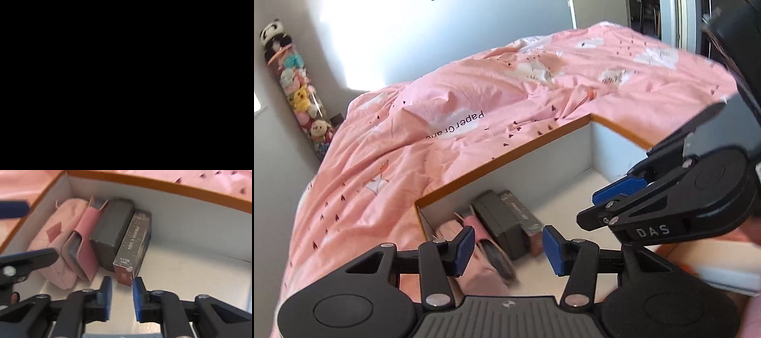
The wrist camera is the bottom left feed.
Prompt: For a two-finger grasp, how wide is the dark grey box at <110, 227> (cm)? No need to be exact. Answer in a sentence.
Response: The real-world width of the dark grey box at <110, 227> is close to 4 cm.

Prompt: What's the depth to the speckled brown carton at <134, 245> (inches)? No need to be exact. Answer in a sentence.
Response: From where the picture was taken, the speckled brown carton at <134, 245> is about 10 in away.

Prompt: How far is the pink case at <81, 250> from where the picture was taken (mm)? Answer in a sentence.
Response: The distance from the camera to the pink case at <81, 250> is 245 mm.

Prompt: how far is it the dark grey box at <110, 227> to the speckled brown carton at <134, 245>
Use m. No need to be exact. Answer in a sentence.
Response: The distance from the dark grey box at <110, 227> to the speckled brown carton at <134, 245> is 0.04 m.

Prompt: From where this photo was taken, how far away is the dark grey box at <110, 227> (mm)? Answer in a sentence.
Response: The dark grey box at <110, 227> has a depth from the camera of 253 mm.

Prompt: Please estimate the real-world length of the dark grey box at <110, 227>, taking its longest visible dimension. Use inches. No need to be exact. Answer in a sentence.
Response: Judging from the image, the dark grey box at <110, 227> is about 4 in long.

